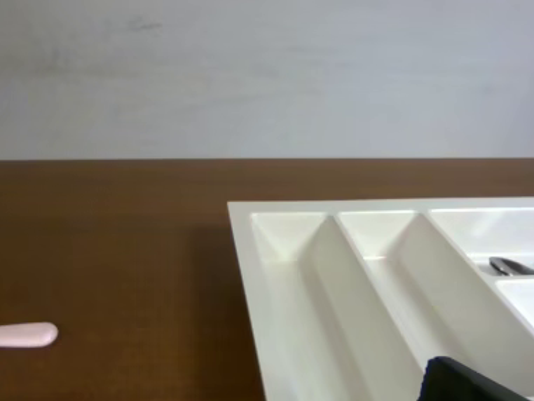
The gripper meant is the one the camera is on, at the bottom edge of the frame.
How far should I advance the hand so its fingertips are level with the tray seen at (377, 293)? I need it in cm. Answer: About 19.1 cm
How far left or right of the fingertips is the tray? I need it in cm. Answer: Right: 11.7 cm
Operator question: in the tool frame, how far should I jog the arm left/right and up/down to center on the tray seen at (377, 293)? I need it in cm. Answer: Right: 11.7 cm and down: 11.1 cm
